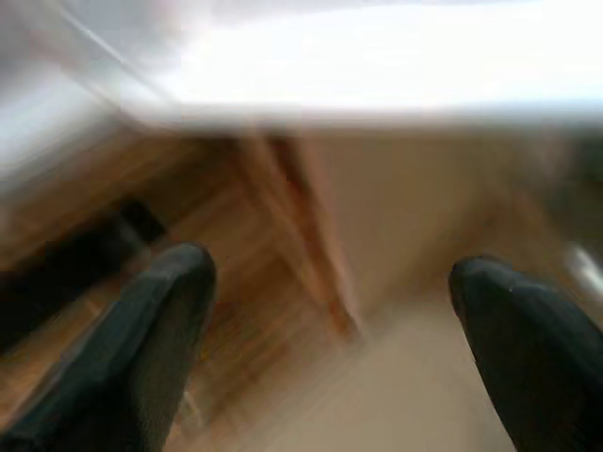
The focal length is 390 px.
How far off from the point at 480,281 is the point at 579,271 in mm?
1048

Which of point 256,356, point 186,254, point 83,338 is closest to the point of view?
point 83,338

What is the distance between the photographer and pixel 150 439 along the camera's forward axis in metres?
0.06

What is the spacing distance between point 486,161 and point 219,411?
2.602 ft

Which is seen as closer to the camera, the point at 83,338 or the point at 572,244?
the point at 83,338

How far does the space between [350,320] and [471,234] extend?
1.119 feet

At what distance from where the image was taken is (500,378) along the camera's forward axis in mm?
80

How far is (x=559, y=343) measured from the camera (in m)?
0.06

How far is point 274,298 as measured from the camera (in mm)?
806

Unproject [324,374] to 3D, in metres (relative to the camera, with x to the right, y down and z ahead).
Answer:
(0.048, 0.362, 0.932)

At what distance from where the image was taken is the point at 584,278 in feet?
3.00

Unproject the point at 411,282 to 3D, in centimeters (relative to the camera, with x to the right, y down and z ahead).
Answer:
(24.0, 12.7, 86.5)

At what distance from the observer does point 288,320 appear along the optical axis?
81.6cm

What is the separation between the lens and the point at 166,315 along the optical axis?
0.226 ft

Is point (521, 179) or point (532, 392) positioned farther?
point (521, 179)

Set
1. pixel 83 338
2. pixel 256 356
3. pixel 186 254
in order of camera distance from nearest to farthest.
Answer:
pixel 83 338
pixel 186 254
pixel 256 356

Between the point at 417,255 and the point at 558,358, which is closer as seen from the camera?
the point at 558,358

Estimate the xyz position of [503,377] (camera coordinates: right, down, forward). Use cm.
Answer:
(4.1, 3.2, 7.9)

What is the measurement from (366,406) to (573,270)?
598 mm

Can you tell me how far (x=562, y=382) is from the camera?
62 mm

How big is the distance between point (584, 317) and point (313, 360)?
2.944 feet

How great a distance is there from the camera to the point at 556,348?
0.06 m

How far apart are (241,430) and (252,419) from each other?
0.110 feet
